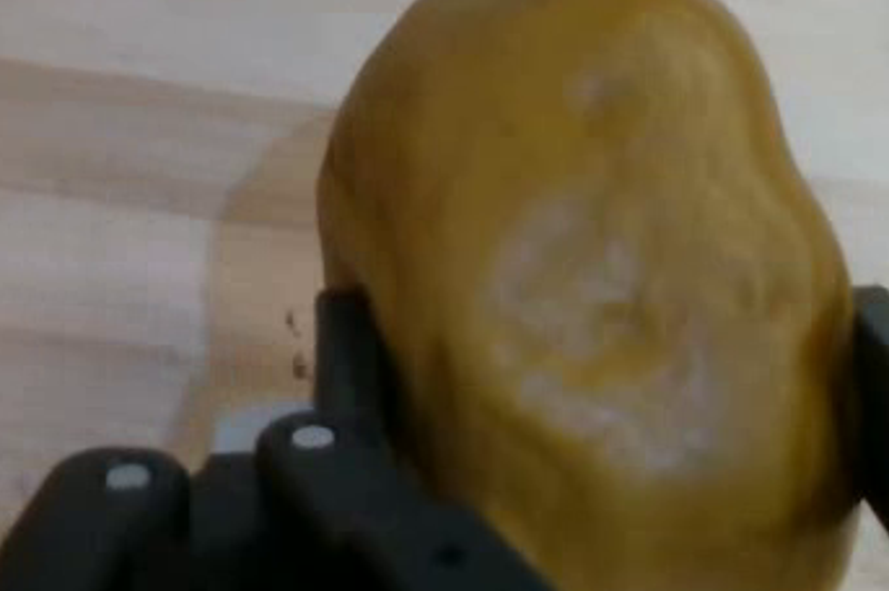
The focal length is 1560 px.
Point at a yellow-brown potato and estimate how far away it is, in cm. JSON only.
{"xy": [576, 219], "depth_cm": 15.9}
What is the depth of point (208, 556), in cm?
12.9
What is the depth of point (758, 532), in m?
0.15
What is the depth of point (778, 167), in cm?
16.8
